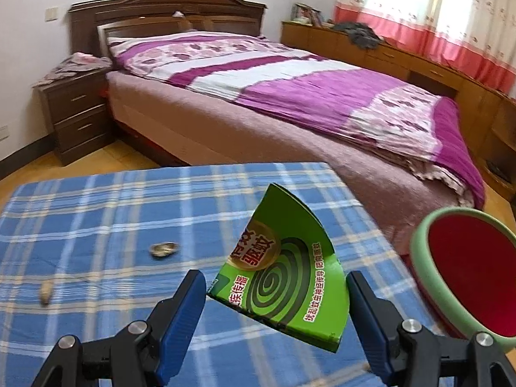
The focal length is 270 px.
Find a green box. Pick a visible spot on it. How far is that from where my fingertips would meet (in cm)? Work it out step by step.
Where the fingertips would meet: pixel (277, 275), depth ≈ 13.1 cm
Green box: pixel (285, 279), depth ≈ 11.5 cm
Ahead = object depth - fingertip depth = 11.5 - 13.1 = -1.6 cm
Right of the fingertips ≈ 0.4 cm
Down from the fingertips ≈ -0.2 cm
Total distance = √(ahead² + right² + down²) = √((-1.6)² + 0.4² + (-0.2)²) = 1.7 cm
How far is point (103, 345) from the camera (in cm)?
6.4
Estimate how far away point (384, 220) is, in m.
0.713
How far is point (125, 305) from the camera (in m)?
0.207
